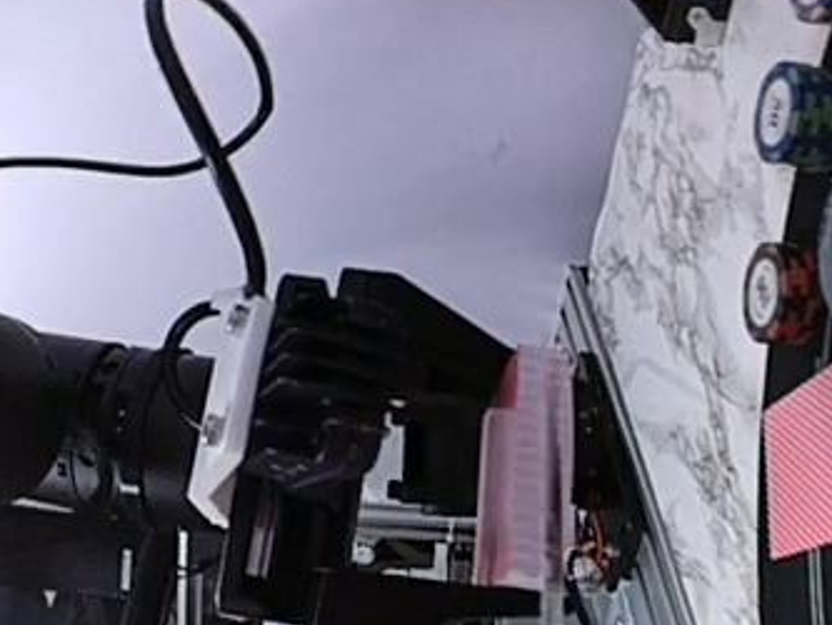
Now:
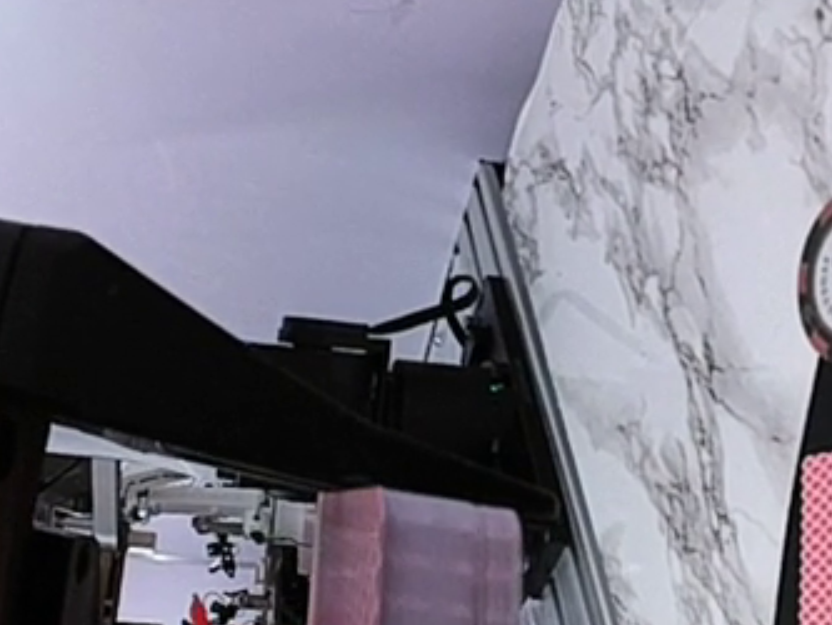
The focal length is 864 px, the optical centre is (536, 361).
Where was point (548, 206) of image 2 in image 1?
[619, 292]
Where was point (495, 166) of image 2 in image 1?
[581, 269]
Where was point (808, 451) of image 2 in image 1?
[766, 407]
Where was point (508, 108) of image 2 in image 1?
[586, 223]
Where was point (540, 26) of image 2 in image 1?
[604, 157]
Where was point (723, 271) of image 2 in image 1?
[721, 313]
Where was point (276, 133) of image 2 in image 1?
[407, 256]
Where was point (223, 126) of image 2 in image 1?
[365, 252]
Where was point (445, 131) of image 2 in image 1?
[541, 245]
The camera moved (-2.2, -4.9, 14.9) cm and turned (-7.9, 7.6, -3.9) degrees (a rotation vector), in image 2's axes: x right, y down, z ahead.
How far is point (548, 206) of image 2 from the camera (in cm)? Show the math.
Match in image 1: (619, 292)
Lens distortion: small
With the camera's turn undone = (619, 292) rotated by (7.9, -7.6, 3.9) degrees = (513, 173)
Parallax in x = 513 - 548 = -35 px
Pixels from centre = 513 - 536 = -23 px
Depth = (focal length × move right - pixels from centre × move ahead) / parallax = (864 × (-2.2) - (-23) × 14.9) / (-35) = (-1900.8 - (-342.7)) / (-35) = -1558.1 / (-35) = 44.5 cm
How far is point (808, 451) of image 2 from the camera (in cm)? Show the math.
Match in image 1: (766, 407)
Lens distortion: too large to triangulate
Depth by eye ≈ 21.6 cm
